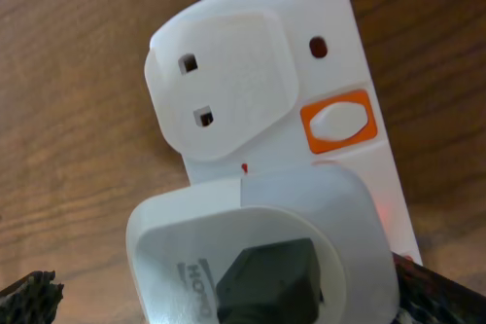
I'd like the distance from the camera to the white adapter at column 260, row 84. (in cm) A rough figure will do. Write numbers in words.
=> ten centimetres
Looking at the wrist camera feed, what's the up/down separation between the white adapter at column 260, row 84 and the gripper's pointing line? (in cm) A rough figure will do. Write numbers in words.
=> six centimetres up
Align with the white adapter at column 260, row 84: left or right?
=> right
